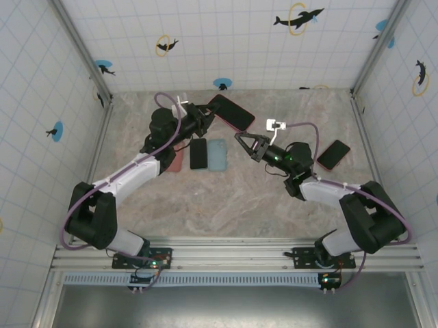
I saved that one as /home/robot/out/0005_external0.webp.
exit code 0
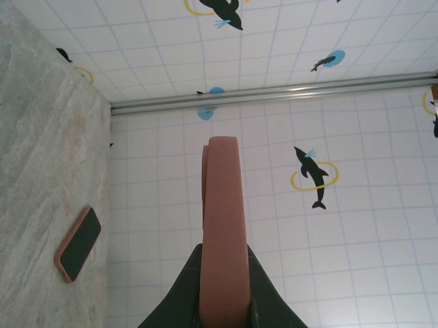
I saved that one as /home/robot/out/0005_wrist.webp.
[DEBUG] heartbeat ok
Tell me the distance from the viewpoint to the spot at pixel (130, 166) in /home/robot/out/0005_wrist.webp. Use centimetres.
roughly 78.6 cm
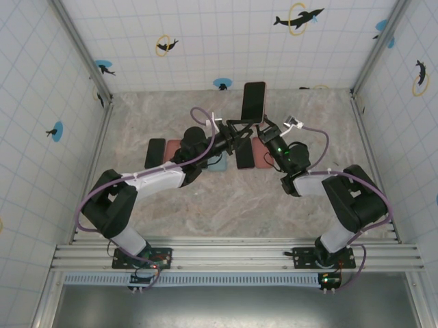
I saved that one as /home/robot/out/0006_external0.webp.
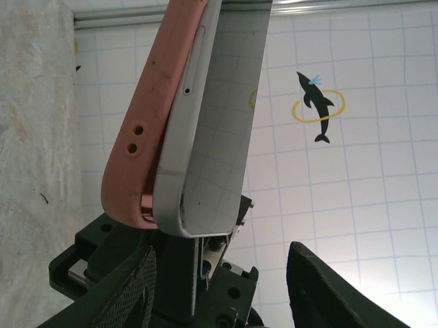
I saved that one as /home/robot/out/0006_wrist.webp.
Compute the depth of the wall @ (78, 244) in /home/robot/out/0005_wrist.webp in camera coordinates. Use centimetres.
roughly 52.2 cm
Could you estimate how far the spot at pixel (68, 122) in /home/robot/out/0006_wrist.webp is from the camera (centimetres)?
roughly 53.7 cm
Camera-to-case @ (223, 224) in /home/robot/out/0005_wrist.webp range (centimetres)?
roughly 7.7 cm
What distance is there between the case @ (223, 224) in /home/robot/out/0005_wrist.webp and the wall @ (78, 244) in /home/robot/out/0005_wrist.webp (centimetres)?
roughly 54.2 cm
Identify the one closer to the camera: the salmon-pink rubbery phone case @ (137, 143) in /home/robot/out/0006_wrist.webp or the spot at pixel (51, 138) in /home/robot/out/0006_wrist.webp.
the salmon-pink rubbery phone case @ (137, 143) in /home/robot/out/0006_wrist.webp
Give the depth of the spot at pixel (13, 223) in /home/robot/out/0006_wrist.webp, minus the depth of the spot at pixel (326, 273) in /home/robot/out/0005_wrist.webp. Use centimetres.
-33.1 cm
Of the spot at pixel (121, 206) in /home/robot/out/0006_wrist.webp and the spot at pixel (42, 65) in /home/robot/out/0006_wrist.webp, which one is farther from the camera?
the spot at pixel (42, 65) in /home/robot/out/0006_wrist.webp
